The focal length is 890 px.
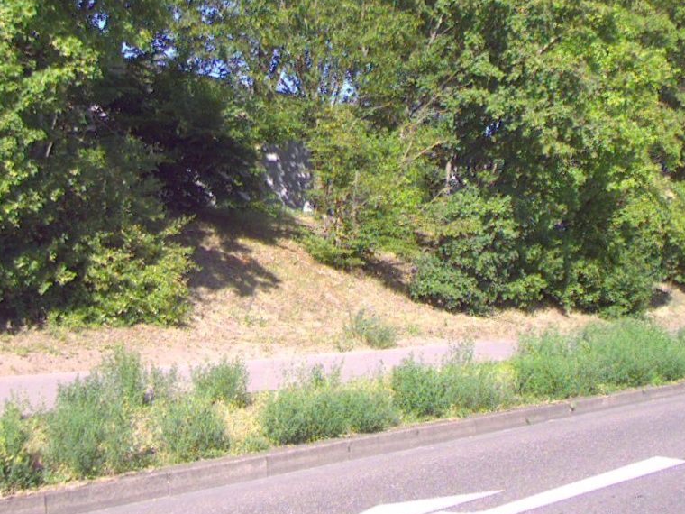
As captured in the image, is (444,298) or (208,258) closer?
(208,258)

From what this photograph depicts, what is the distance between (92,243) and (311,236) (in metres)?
7.41

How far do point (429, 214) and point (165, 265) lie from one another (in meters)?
7.31

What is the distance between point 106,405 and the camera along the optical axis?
7379 millimetres

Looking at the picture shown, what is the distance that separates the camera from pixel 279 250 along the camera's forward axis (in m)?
18.3

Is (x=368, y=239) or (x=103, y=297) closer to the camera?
(x=103, y=297)

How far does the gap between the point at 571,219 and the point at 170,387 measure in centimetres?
1682

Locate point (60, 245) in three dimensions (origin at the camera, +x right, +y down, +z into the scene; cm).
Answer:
(-383, -15, 1178)

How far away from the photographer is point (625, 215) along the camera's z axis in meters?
22.6

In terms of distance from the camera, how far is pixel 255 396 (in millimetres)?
9142

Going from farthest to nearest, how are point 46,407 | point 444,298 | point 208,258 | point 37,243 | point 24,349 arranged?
point 444,298 > point 208,258 > point 37,243 > point 24,349 > point 46,407

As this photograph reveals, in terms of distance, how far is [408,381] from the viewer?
28.9ft

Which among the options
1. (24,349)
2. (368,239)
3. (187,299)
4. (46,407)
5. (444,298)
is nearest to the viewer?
(46,407)

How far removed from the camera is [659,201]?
22.7 metres

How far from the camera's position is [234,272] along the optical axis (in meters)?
16.2

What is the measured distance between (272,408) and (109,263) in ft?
17.6

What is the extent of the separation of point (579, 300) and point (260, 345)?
11.3 metres

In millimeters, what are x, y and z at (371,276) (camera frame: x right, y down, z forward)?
(534, 389, 18848)

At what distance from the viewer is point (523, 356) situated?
13.3m

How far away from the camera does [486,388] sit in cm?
966

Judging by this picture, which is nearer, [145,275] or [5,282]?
[5,282]

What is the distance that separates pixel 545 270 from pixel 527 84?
539 cm

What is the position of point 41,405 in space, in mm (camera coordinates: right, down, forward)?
(-2719, 1293, 7761)
